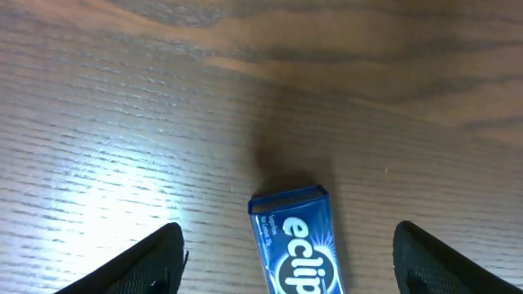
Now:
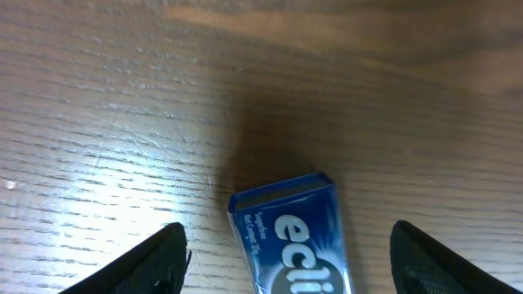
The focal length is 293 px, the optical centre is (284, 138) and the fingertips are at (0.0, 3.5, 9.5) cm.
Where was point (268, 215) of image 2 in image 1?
[279, 217]
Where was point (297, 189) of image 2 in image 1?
[300, 197]
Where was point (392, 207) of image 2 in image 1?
[373, 213]
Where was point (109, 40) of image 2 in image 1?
[160, 81]
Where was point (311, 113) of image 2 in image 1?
[312, 139]
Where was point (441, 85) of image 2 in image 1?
[413, 119]
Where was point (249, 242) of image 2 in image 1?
[264, 236]
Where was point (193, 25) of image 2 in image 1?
[225, 70]
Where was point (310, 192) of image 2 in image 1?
[310, 201]
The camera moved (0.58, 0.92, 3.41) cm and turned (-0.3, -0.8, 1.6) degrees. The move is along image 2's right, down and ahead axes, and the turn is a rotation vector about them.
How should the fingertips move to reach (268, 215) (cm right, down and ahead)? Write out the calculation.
In image 1: (279, 217)
Lens distortion: small
Corrected for the turn = (279, 217) rotated by (0.3, 0.8, -1.6) degrees = (285, 215)
Disparity in x = 285 − 268 = 17 px
Pixels from centre = 285 − 284 = 1 px
Depth = (focal length × move right − pixels from centre × move ahead) / disparity = (293 × 0.58 − 1 × 3.41) / 17 = (169.94 − 3.41) / 17 = 166.53 / 17 = 9.8 cm
Right of the camera = (x − centre x) × depth / focal length = (268 − 284) × 9.8 / 293 = -0.5 cm
Down from the camera = (y − centre y) × depth / focal length = (215 − 138) × 9.8 / 293 = 2.6 cm
From the fingertips = (right, down, depth) − fingertips = (-0.5, 2.6, 9.8) − (0.0, 3.5, 9.5) = (-0.5, -0.9, 0.3) cm
Would closing now pinch that exact spot? maybe
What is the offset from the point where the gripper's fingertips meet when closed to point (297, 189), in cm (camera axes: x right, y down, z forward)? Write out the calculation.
In image 1: (300, 197)
Lens distortion: small
Corrected for the turn = (300, 197) rotated by (0.3, 0.8, -1.6) degrees = (306, 195)
Disparity in x = 306 − 297 = 9 px, too small to triangulate
Estimated depth ≈ 10.5 cm
Right of the camera = (x − centre x) × depth / focal length = (297 − 284) × 10.5 / 293 = 0.5 cm
Down from the camera = (y − centre y) × depth / focal length = (189 − 138) × 10.5 / 293 = 1.8 cm
From the fingertips = (right, down, depth) − fingertips = (0.5, 1.8, 10.5) − (0.0, 3.5, 9.5) = (0.5, -1.7, 1.0) cm
Would closing now pinch that exact spot? no
